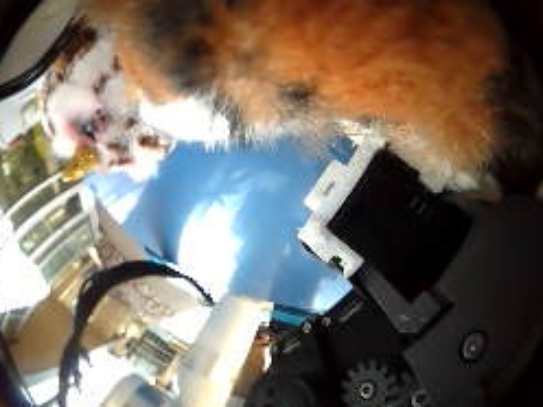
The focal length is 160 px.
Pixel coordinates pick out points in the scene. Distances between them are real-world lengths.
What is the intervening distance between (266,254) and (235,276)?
69mm

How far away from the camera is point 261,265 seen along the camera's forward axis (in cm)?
16.1

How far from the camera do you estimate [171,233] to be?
0.186m

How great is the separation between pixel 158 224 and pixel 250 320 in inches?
8.56

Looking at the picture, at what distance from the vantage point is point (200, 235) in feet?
0.548

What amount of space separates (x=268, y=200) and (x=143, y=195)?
16.1 centimetres

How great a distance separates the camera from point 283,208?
0.118 m

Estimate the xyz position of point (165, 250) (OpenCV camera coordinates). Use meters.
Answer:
(-0.162, 0.072, 0.221)

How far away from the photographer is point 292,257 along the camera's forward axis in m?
0.142

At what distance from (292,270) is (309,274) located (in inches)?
0.68

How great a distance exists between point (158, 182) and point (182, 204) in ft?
0.116

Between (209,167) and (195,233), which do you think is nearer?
(209,167)

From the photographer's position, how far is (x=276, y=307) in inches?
11.32

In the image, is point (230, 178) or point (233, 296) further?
point (233, 296)

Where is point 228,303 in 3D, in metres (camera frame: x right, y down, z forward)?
(-0.073, 0.175, 0.257)

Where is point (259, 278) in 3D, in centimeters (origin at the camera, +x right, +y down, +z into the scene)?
(-1.3, 8.5, 17.5)

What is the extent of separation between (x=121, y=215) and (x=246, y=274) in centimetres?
24.9

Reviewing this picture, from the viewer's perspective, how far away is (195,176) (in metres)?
0.128

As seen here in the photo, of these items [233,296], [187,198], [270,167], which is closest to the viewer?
[270,167]

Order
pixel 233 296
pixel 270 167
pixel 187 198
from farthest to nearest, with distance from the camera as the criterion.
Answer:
1. pixel 233 296
2. pixel 187 198
3. pixel 270 167

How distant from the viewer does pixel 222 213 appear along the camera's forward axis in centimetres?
14.0

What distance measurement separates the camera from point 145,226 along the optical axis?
8.14 inches
